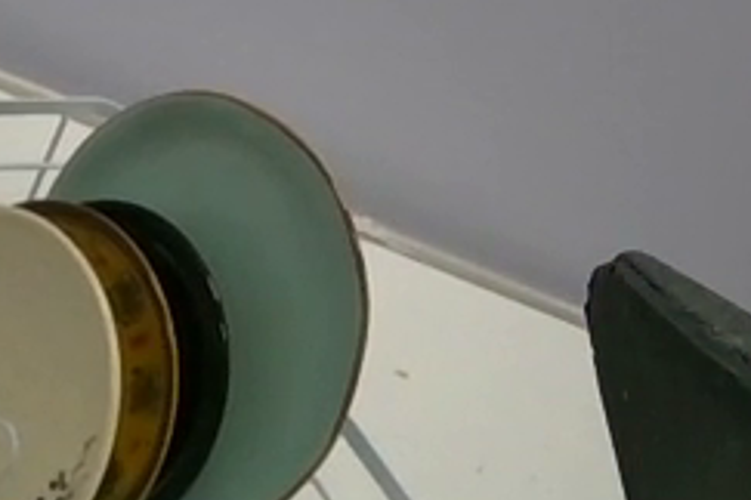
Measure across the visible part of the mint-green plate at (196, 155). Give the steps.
Real span: about 18.6 cm
Edge pixels: (167, 97), (289, 496)
Span in the image = sqrt((289 - 167)^2 + (496 - 97)^2) = 417 px
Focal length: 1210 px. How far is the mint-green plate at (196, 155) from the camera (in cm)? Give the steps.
Depth = focal length * real span / span in the image = 1210 * 18.6 / 417 = 54.0 cm
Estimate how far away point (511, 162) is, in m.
0.899
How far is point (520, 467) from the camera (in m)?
0.775
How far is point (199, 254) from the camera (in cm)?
52.0
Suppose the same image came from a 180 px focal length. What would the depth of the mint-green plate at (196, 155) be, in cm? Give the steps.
Depth = focal length * real span / span in the image = 180 * 18.6 / 417 = 8.0 cm
